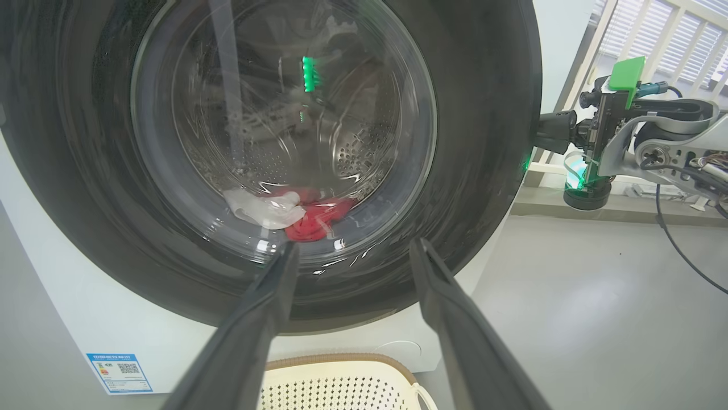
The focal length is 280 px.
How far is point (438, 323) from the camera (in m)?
0.075
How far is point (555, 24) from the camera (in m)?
0.275
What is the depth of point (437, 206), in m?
0.331
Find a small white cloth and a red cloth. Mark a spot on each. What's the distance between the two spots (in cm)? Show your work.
Small white cloth: pixel (274, 212), depth: about 40.4 cm
Red cloth: pixel (325, 212), depth: about 40.8 cm
Difference in the image plane: about 7.4 cm
Depth difference = 40.8 - 40.4 = 0.4 cm
Straight-line distance = sqrt(difference in the image plane^2 + depth difference^2) = sqrt(7.4^2 + 0.4^2) = 7.4 cm
